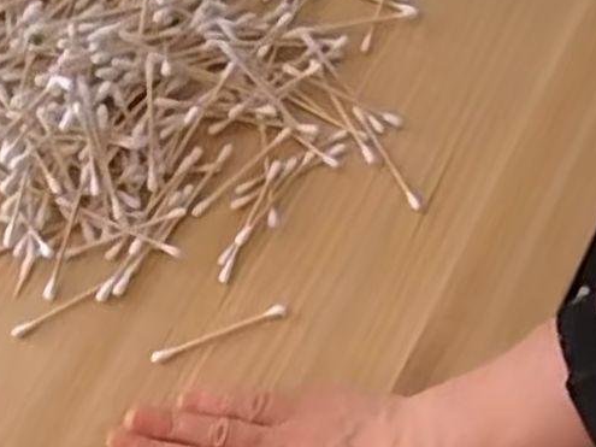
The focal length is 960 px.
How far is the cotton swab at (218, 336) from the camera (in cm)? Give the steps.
Edge pixels: (149, 362), (288, 308)
Actual size ≈ 7.5 cm
Size in pixels = √((288 − 149)² + (362 − 308)²) = 149 px
Distance = focal length × actual size ÷ size in pixels = 960 × 7.5 ÷ 149 = 48.3 cm
